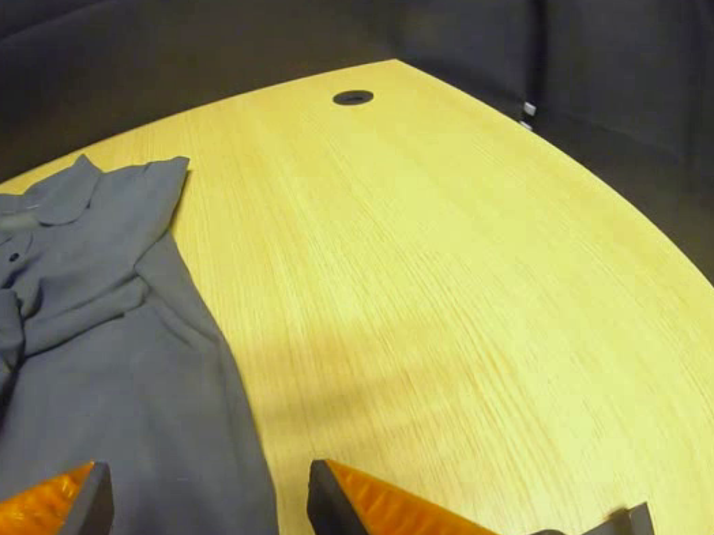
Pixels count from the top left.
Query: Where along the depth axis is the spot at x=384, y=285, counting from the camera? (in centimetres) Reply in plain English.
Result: Approximately 30.4 centimetres.
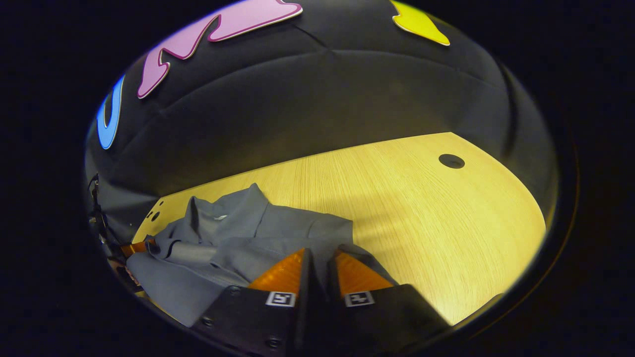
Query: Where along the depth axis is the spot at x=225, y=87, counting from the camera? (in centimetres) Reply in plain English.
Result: Approximately 18.9 centimetres.
